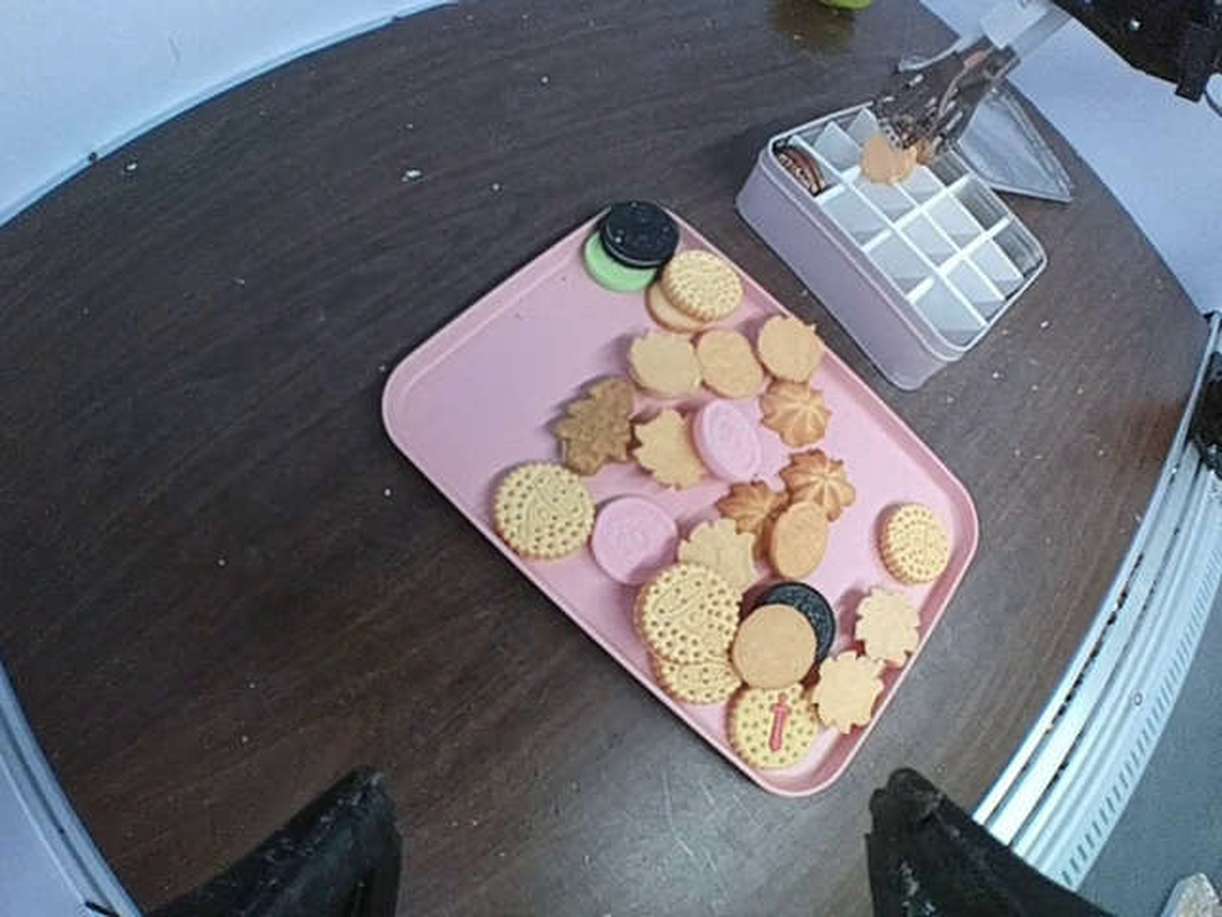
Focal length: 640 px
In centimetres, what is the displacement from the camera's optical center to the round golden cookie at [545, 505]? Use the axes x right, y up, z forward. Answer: [-3.9, -1.3, 30.4]
